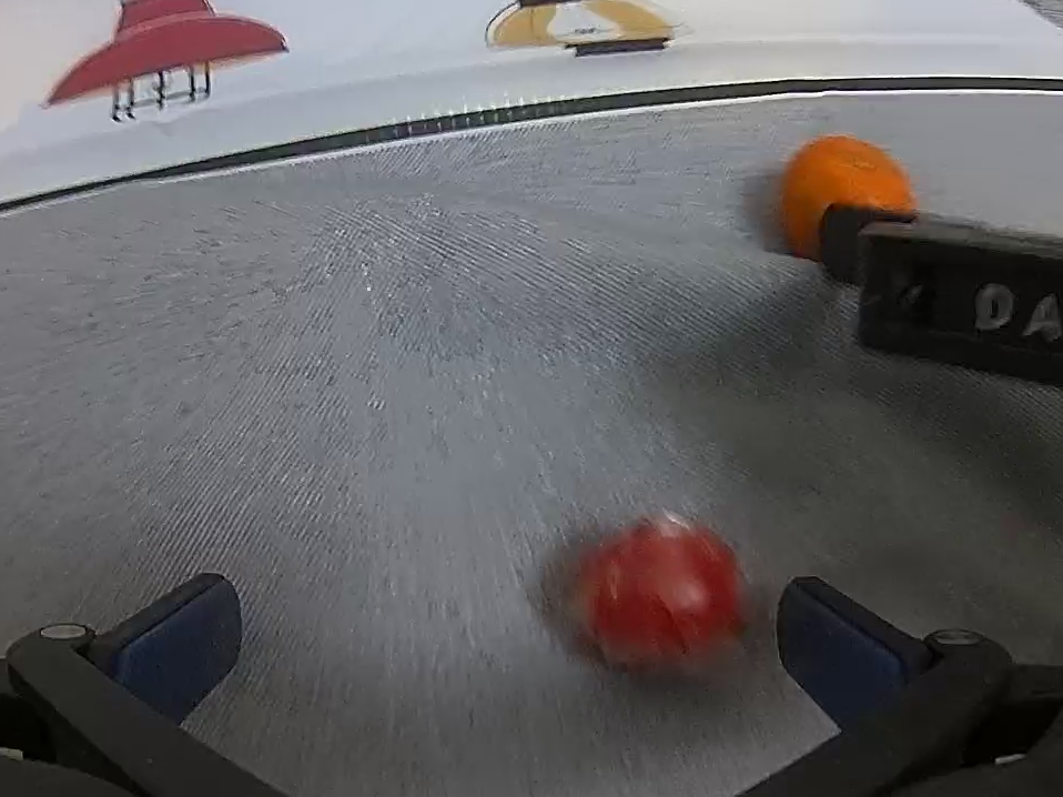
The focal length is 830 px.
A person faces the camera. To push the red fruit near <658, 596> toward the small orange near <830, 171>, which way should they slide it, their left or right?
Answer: left
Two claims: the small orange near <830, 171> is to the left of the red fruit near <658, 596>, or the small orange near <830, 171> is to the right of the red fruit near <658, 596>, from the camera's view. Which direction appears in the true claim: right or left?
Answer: right
